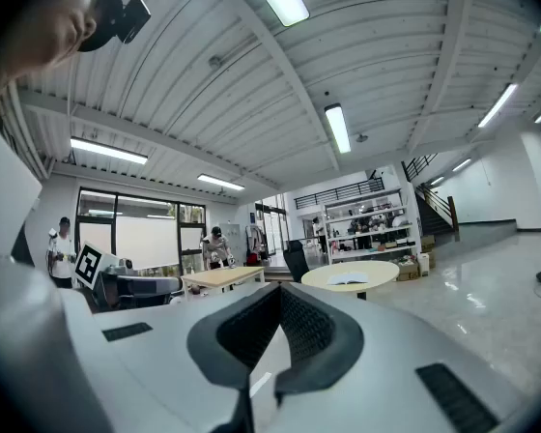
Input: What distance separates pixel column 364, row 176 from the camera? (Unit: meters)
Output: 7.414
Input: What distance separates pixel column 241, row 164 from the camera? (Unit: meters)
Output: 3.093
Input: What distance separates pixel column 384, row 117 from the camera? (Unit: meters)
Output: 1.743
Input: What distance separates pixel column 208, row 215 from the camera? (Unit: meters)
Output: 4.582
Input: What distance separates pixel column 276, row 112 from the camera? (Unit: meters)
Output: 1.753
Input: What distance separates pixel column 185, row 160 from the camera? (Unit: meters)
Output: 2.618
